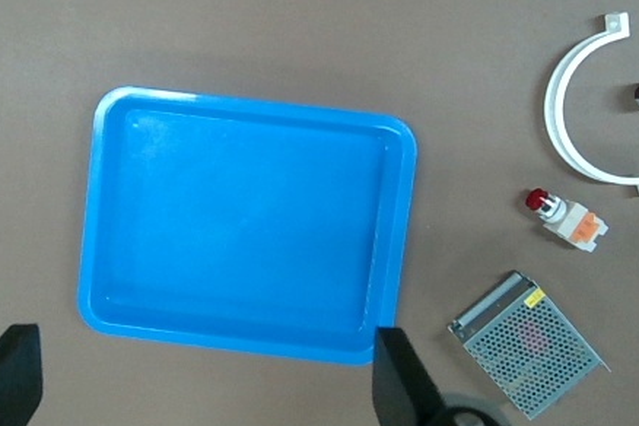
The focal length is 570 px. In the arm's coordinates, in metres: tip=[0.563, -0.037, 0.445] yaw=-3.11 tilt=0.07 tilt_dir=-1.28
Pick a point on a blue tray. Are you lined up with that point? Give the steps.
Blue tray: at (245, 219)
Going straight down, the gripper lands at: (241, 193)
Error right in the picture: about 0.004 m
Error up in the picture: about -0.028 m
Picture right, in the arm's axes = (cos(yaw), sin(yaw)) = (cos(-3.11), sin(-3.11)) = (-1.000, -0.032)
Picture up, in the arm's axes = (-sin(yaw), cos(yaw)) = (0.032, -1.000)
Move = error right * picture right + error up * picture up = 0.004 * (-1.000, -0.032) + (-0.028) * (0.032, -1.000) = (-0.005, 0.028) m
Goal = tip + move = (0.563, -0.037) + (-0.005, 0.028) = (0.558, -0.009) m
Distance to move = sqrt((-0.005)^2 + 0.028^2) = 0.028 m
Lined up (within 0.02 m)? 0.028 >= 0.02, so no
